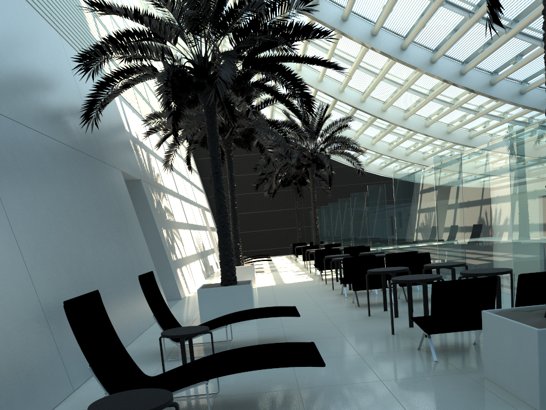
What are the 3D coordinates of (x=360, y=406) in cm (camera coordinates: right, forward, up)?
(76, 425, -171)

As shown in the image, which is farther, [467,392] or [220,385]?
[220,385]

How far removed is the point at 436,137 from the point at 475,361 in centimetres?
1826

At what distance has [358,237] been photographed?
18.0 meters

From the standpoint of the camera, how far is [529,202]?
6726 mm

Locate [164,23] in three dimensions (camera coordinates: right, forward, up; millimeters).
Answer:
(-2127, 11097, 3498)

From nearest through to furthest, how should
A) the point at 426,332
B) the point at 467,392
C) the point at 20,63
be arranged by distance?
the point at 467,392
the point at 426,332
the point at 20,63

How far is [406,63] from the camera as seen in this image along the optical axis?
16336 mm

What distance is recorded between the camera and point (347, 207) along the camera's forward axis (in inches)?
824

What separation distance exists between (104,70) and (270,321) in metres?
8.62

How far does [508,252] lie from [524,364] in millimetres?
4226

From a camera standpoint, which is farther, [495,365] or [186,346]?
[186,346]

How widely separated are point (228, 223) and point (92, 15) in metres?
8.61

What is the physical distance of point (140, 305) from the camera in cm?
948

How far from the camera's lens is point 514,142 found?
676 cm

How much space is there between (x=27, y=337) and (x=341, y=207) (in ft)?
55.1

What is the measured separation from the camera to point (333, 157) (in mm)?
34532

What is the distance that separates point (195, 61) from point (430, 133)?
14.5m

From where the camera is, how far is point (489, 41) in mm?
14781

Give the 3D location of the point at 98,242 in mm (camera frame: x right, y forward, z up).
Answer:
(-2785, 8406, -595)

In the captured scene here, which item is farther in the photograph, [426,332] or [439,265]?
[439,265]

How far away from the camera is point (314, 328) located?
800 cm

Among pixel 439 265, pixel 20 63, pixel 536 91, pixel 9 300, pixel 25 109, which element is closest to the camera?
pixel 9 300
